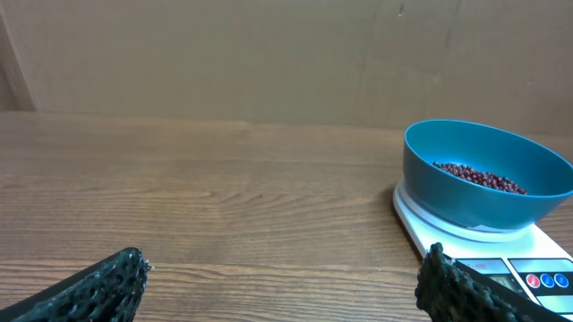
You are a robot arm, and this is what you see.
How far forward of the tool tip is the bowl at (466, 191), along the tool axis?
around 160 mm
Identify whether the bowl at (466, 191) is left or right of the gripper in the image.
right
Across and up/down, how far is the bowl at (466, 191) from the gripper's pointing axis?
167 mm to the right, then 72 mm down
